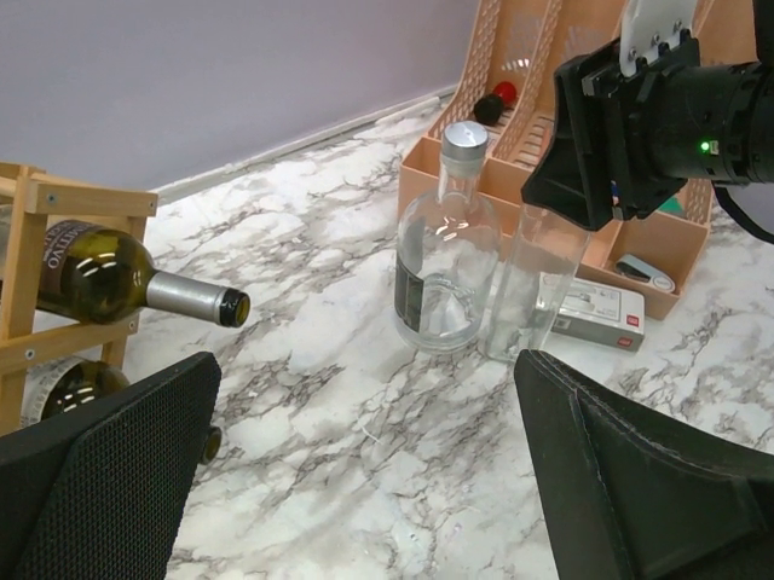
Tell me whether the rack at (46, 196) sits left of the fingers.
Yes
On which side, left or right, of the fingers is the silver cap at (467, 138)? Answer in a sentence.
To line up with the silver cap at (467, 138), the gripper must shift right.
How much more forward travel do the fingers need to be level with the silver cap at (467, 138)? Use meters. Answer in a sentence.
Only counting the approach direction, the silver cap at (467, 138) is forward of the fingertip plane by 0.248 m.
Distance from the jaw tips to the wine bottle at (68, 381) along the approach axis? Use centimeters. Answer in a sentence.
Counting only the direction the gripper points, the wine bottle at (68, 381) is ahead of the jaw tips by 12.2 cm.
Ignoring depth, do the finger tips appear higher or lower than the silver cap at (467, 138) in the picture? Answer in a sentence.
The finger tips are lower in the picture.
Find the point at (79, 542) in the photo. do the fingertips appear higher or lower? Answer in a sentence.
The fingertips are higher in the photo.
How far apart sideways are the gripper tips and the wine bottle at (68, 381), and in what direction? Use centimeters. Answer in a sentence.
With respect to the gripper tips, the lateral displacement of the wine bottle at (68, 381) is 23.3 cm left.
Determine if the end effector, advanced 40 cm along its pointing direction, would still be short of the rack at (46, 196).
No
